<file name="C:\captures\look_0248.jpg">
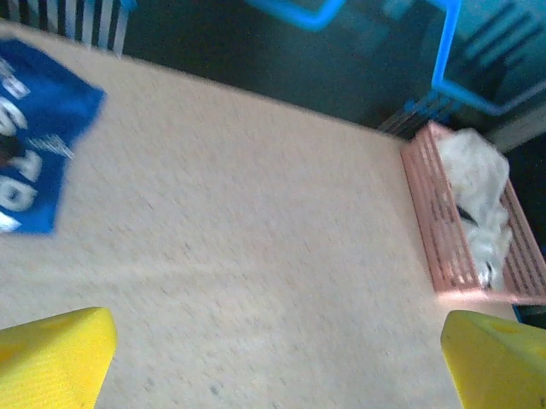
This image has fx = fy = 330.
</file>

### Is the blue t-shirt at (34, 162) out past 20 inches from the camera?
no

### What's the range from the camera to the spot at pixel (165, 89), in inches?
18.3

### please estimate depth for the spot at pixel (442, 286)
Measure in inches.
21.9

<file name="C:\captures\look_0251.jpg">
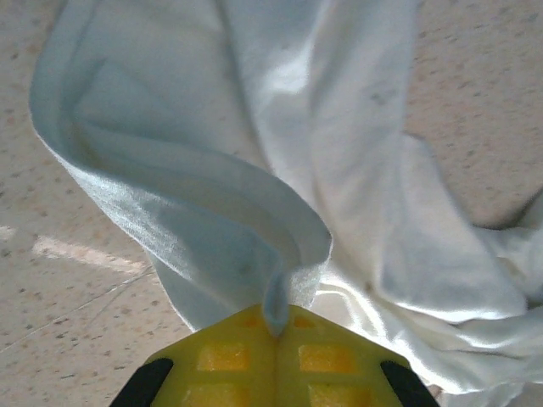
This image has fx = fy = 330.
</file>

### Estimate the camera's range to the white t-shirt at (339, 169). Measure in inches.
6.7

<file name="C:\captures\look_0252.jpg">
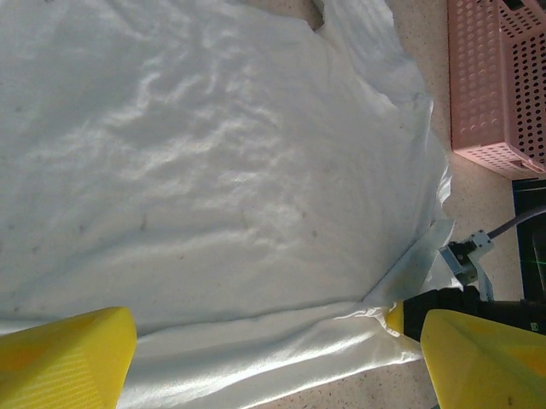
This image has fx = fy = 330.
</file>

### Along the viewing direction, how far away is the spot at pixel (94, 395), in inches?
3.0

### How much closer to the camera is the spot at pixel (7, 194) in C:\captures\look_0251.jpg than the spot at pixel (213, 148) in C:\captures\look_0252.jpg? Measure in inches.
6.6

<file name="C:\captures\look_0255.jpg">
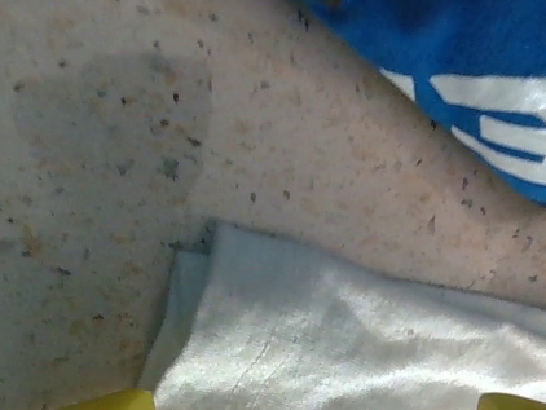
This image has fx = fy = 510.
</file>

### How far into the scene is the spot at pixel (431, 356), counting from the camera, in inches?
4.7

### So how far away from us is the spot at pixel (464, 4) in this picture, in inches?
2.9

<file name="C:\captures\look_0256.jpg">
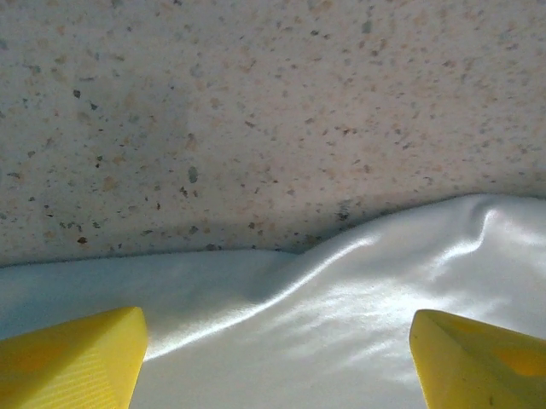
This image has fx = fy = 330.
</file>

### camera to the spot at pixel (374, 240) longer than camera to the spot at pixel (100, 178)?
yes

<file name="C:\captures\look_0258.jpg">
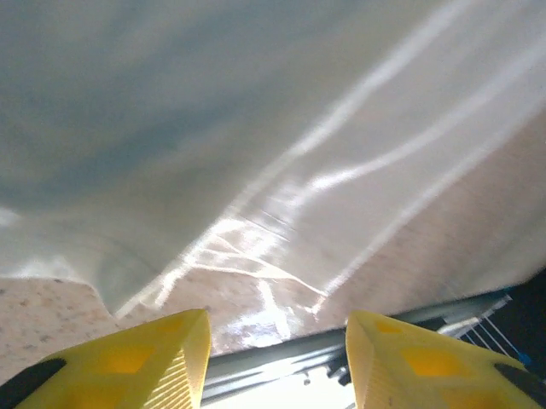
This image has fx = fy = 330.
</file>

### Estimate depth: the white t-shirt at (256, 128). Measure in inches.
4.3

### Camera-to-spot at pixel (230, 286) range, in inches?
6.8

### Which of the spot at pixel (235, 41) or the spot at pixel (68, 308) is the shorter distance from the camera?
spot at pixel (235, 41)

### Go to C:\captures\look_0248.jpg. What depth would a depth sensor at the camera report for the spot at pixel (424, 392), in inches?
18.3

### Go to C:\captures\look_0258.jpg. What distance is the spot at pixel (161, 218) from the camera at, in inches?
4.7

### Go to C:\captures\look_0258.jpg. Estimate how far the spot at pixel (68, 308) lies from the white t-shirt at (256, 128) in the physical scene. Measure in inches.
4.1

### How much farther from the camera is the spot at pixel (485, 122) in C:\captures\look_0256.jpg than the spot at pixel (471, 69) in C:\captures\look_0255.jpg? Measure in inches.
3.0

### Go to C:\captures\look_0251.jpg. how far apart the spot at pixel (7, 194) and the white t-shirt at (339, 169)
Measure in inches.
5.7

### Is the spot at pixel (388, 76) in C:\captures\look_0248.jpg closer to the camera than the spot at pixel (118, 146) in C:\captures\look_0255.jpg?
no

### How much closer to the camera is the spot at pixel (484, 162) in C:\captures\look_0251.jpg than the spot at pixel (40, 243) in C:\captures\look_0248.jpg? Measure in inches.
3.3

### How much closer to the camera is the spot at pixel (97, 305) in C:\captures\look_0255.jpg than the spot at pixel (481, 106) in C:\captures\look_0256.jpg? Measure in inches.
2.1

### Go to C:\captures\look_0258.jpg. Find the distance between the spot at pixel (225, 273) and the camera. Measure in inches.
6.4

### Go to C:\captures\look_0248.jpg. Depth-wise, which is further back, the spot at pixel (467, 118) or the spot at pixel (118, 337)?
spot at pixel (467, 118)

